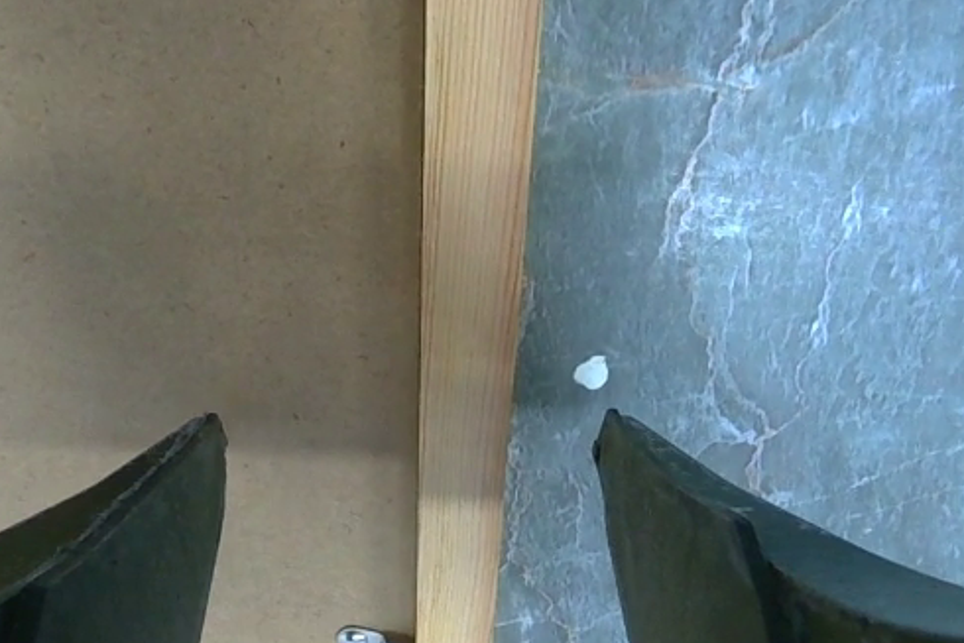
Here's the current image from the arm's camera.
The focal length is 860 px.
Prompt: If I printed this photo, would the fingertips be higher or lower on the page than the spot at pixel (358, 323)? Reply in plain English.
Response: In the photo, the fingertips appear lower than the spot at pixel (358, 323).

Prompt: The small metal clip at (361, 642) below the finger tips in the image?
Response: Yes.

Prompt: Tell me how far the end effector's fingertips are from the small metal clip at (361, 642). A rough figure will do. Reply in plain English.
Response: Straight-line range from the fingertips to the small metal clip at (361, 642): 7 centimeters.

